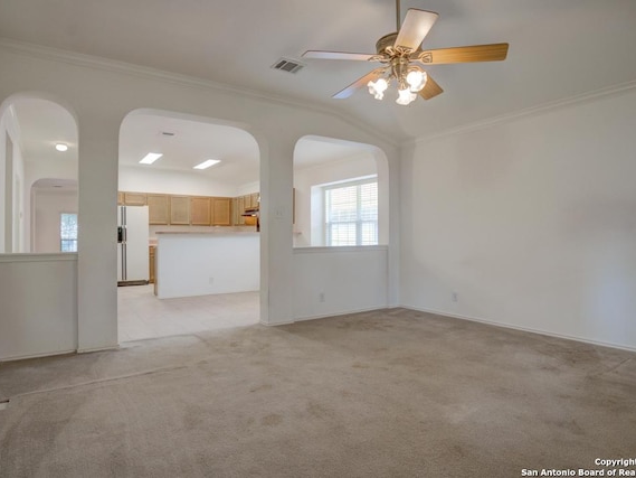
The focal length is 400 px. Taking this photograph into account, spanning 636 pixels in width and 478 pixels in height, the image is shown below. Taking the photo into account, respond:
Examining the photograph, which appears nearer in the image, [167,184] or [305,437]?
[305,437]

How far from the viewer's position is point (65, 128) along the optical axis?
554 cm

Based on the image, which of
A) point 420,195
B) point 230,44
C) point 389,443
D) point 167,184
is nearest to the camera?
point 389,443

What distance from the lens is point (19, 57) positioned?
312 centimetres

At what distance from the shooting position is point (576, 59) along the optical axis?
3.43m

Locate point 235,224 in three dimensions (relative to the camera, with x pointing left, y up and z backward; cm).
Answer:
(213, 37, -1011)

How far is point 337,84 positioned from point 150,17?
1.88m

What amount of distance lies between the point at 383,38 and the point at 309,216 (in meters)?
6.01

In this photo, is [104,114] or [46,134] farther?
[46,134]

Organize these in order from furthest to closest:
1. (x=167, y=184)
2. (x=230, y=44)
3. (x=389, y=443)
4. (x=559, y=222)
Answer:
(x=167, y=184) → (x=559, y=222) → (x=230, y=44) → (x=389, y=443)

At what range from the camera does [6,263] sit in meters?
3.10

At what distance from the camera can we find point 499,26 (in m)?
3.06

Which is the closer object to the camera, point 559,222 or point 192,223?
point 559,222

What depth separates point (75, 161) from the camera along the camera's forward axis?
307 inches

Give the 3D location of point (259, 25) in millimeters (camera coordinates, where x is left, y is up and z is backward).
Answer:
(447, 1635, -3024)

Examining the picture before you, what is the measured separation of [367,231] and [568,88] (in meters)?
4.14

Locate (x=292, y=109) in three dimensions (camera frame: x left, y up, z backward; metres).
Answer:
(0.30, 1.50, -4.57)

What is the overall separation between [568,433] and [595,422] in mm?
255

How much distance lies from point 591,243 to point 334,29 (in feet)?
10.1

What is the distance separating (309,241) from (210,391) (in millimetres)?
5907

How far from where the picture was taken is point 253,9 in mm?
2826

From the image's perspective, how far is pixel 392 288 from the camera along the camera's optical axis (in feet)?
18.6

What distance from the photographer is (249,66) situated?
3679mm
